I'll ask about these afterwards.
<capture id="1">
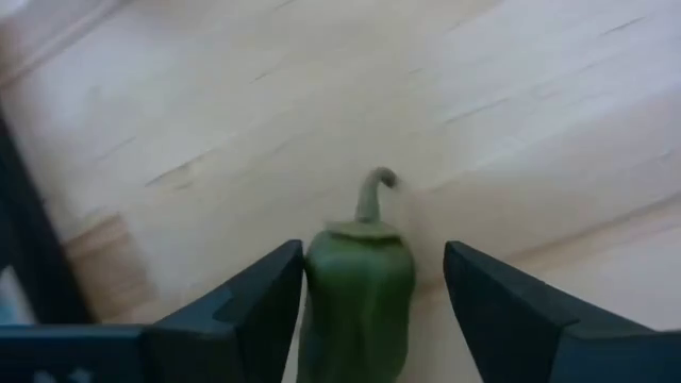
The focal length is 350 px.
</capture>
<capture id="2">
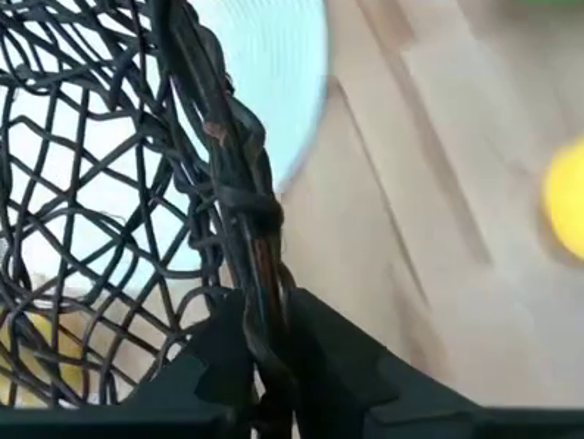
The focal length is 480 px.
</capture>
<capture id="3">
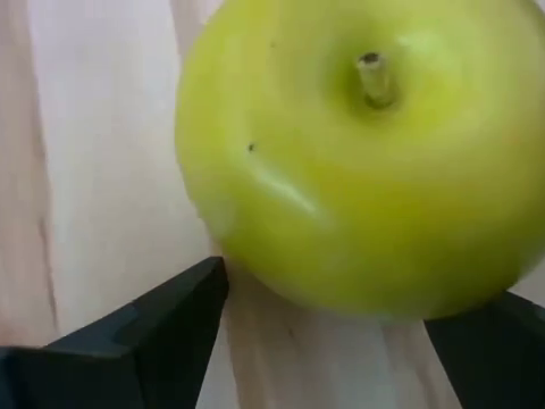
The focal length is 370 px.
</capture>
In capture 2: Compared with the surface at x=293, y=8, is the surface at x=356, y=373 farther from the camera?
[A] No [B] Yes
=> A
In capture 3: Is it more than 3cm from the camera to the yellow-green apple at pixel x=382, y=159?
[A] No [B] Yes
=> B
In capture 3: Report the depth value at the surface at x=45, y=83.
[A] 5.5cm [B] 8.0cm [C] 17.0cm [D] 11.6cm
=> D
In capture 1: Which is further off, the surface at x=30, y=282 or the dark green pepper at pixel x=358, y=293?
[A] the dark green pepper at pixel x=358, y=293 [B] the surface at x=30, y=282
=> B
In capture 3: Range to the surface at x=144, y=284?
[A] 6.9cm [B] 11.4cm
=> B
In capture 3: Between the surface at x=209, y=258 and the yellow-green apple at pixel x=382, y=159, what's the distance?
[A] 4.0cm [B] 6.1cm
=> B
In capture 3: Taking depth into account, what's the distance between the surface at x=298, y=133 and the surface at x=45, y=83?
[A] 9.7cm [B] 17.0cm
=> A
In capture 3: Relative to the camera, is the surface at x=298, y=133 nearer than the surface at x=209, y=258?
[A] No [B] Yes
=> B
